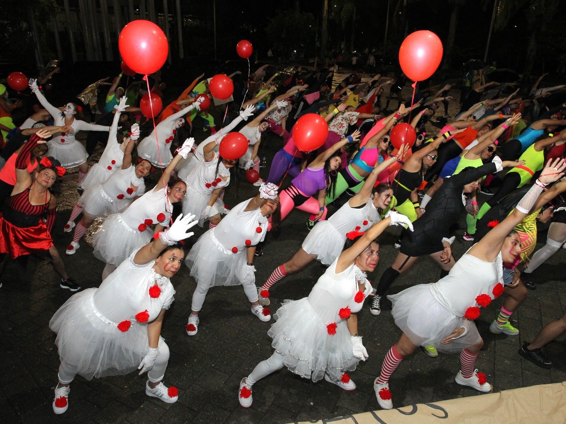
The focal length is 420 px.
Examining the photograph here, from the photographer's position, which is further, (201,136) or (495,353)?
(201,136)

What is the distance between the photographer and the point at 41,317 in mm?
4874

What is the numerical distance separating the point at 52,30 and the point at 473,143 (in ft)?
65.9

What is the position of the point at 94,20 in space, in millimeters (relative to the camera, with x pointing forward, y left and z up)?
(18978, 8517, 8704)

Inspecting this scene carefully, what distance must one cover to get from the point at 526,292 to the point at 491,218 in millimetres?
986

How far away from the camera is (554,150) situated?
25.8 feet

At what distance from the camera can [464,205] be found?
596cm

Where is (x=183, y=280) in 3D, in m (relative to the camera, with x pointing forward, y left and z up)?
(5.72, 1.36, -0.95)

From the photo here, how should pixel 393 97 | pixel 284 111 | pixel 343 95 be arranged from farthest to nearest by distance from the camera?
pixel 393 97 → pixel 343 95 → pixel 284 111

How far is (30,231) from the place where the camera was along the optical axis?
16.0ft

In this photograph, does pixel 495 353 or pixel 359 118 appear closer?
pixel 495 353

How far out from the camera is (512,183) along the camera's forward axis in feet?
22.1

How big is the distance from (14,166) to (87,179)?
3.85 ft

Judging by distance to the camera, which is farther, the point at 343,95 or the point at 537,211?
the point at 343,95

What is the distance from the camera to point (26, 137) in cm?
597

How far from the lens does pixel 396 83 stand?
16424mm

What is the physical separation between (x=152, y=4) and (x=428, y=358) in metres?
21.0

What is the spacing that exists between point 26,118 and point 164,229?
6.52 m

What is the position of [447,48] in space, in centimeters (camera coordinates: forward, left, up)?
(2955, -1182, 1175)

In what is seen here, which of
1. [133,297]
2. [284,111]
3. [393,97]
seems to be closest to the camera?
[133,297]

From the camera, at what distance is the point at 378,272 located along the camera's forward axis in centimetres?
623

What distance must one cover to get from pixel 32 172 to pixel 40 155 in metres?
0.62

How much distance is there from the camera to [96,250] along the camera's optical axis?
16.1ft
